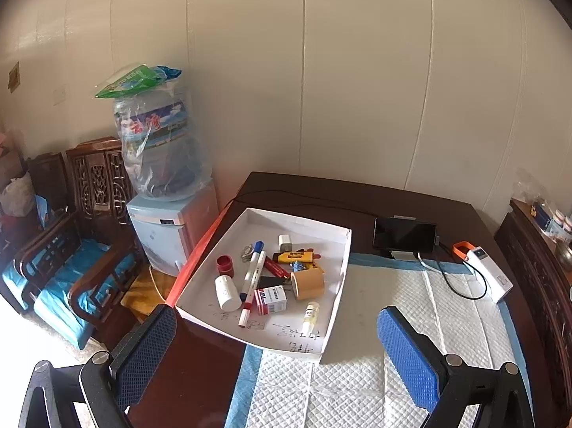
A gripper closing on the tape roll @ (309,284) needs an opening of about 2.1 in.
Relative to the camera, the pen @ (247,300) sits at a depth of 15.8 in.
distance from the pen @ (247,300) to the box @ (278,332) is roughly 3.0 in
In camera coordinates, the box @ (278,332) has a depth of 14.6 in.
